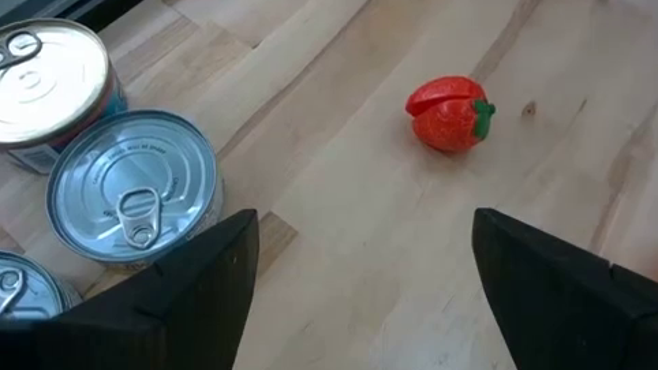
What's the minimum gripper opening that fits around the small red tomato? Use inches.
1.8 inches
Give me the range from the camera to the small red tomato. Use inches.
9.9 inches
